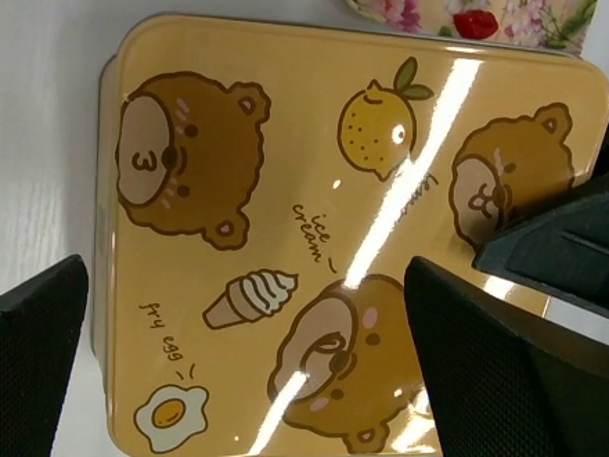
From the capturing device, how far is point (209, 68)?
0.551 ft

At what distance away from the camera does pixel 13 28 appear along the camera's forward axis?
23.6 centimetres

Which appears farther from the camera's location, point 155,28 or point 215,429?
point 215,429

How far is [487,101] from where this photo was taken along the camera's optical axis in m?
0.195

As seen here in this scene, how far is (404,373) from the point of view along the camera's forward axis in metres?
0.235

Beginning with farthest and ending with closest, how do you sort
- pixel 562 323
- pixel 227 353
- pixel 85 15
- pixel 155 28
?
pixel 562 323, pixel 85 15, pixel 227 353, pixel 155 28

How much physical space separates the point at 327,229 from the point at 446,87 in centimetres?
6.4

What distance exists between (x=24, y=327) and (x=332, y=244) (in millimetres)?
121

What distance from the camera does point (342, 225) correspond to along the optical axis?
0.661 feet

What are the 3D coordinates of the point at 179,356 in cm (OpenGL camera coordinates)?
(-4.7, -4.8, -20.4)

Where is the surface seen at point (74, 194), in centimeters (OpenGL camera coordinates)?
(-11.9, 1.7, -27.1)

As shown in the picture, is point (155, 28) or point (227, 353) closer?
point (155, 28)

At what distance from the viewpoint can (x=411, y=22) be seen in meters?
0.339

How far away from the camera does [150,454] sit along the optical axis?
0.218 meters

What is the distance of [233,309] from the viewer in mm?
202

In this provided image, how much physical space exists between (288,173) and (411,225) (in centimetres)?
5.3

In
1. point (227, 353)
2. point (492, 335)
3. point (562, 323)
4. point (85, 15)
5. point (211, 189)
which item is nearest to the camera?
point (492, 335)

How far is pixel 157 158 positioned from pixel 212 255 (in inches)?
1.58

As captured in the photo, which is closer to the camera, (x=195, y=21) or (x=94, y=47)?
(x=195, y=21)

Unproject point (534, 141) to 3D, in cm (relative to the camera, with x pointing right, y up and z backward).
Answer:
(8.5, 3.2, -20.7)

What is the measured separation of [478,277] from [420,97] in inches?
3.15

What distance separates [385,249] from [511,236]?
4.6cm

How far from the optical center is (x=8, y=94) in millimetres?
243
